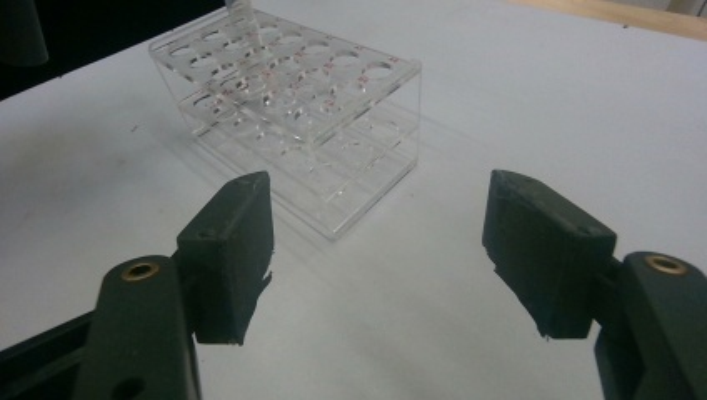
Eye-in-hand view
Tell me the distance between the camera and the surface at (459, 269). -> 18.8 centimetres
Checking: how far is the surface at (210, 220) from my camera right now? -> 7.7 centimetres
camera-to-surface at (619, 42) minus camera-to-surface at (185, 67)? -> 10.1 centimetres
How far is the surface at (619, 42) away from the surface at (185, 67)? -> 35.3 centimetres
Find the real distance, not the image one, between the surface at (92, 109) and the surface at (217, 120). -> 14.6 centimetres
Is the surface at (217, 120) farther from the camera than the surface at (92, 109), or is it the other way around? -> the surface at (92, 109)
